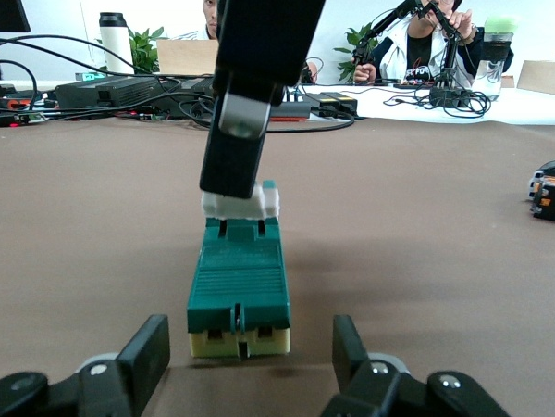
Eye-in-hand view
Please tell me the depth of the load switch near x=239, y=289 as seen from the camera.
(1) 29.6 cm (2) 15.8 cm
(2)
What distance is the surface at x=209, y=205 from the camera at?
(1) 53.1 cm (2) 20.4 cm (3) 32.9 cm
(2)
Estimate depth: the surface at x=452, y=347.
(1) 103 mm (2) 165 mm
(2)
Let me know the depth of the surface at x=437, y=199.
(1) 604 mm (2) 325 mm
(2)
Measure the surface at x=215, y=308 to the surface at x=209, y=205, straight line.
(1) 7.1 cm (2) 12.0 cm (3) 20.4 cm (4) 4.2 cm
(1)
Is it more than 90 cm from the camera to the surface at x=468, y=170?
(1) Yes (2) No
(2)
